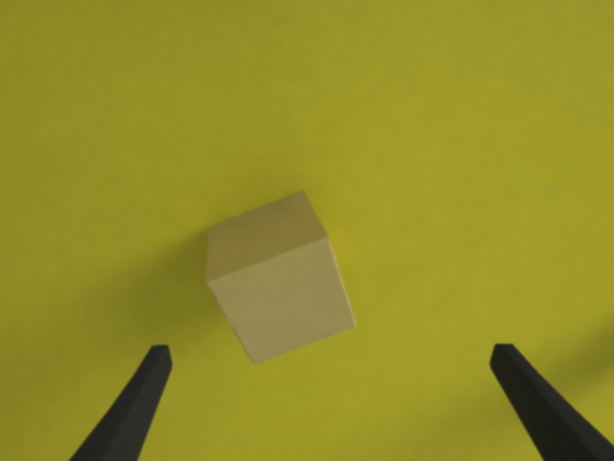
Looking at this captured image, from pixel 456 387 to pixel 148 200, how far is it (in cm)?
23.9

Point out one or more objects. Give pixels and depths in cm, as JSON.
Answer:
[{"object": "block", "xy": [277, 278], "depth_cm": 13.2}]

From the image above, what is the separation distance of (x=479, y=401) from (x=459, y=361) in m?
0.055

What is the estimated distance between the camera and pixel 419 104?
0.162m

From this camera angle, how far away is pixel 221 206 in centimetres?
16.4

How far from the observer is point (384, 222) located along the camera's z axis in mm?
186

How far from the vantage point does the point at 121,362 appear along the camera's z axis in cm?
19.3

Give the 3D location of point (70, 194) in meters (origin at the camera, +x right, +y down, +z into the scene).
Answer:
(-0.097, -0.014, 0.148)

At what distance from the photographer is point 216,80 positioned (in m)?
0.141

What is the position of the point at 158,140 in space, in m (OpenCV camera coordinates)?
(-0.059, -0.036, 0.146)

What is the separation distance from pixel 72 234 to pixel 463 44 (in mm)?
180

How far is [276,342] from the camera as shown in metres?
0.147

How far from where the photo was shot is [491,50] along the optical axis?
0.158 metres

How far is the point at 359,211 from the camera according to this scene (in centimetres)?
18.0
